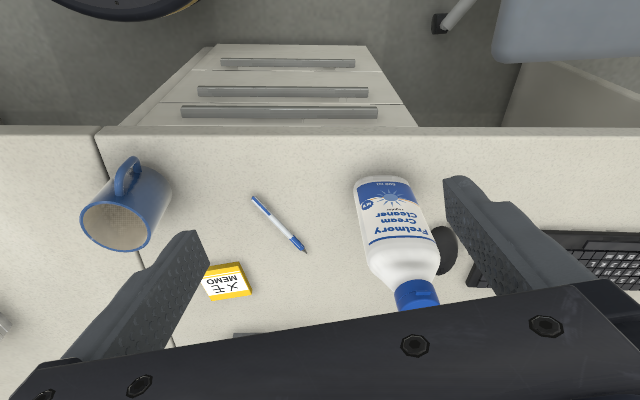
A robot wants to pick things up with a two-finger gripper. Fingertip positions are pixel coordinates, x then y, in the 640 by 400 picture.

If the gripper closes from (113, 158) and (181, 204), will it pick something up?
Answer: No

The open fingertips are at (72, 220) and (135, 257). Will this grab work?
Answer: No

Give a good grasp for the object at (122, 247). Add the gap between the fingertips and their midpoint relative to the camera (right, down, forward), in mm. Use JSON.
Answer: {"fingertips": [[95, 186], [161, 228]], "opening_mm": 90, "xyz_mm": [-237, 11, 431]}

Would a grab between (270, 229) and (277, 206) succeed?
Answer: No

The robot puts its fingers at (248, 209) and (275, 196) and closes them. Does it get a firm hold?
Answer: No

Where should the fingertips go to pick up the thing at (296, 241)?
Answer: [[272, 230], [290, 221]]

